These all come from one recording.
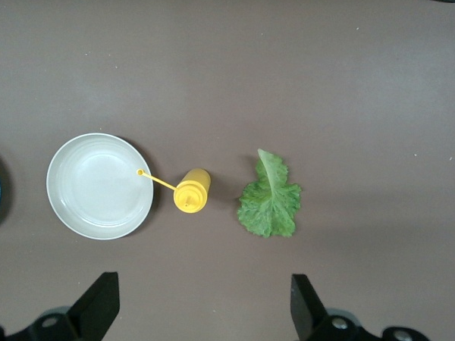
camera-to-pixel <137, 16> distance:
0.518 metres.
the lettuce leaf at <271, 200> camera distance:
0.529 metres.
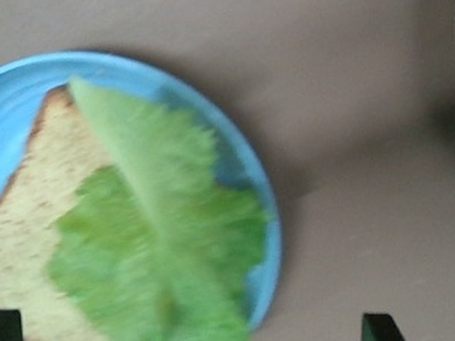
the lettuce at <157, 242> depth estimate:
0.276 metres.
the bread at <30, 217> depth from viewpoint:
0.313 metres.
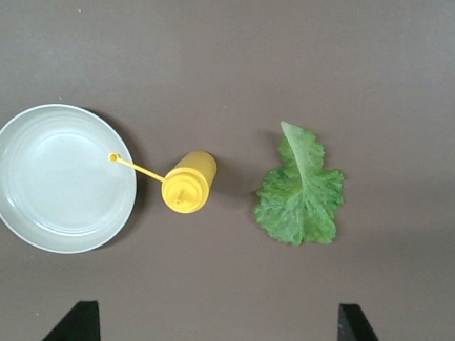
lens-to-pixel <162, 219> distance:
0.563 metres.
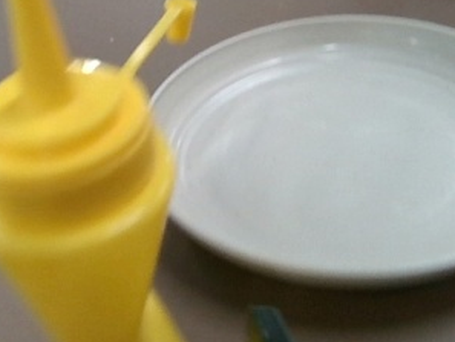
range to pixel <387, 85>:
0.345 metres.
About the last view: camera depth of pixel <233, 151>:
0.318 metres.
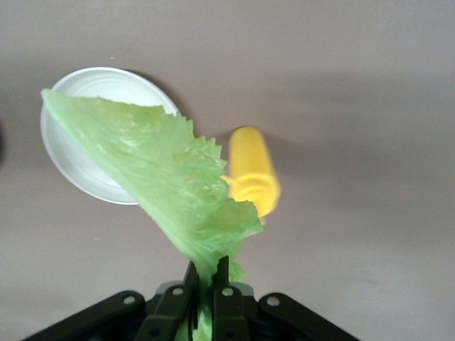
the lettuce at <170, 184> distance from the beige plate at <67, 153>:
0.343 metres.
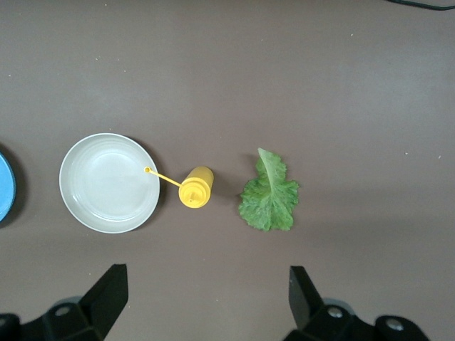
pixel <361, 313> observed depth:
0.577 metres.
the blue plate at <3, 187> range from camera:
0.553 metres.
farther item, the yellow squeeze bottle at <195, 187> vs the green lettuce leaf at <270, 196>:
The green lettuce leaf.
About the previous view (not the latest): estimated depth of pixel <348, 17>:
0.311 metres.
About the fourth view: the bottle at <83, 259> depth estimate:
0.104 metres.
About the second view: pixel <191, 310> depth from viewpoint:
0.299 metres.
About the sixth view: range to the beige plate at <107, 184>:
0.553 metres.
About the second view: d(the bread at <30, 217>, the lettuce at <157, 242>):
0.081 metres.
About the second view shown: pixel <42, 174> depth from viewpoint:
0.303 metres.
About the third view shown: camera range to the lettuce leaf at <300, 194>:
0.518 metres.
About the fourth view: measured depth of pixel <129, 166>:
0.106 metres.
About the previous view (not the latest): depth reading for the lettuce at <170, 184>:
0.130 metres.
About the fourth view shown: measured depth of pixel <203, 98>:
0.345 metres.
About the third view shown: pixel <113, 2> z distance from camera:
0.521 metres.
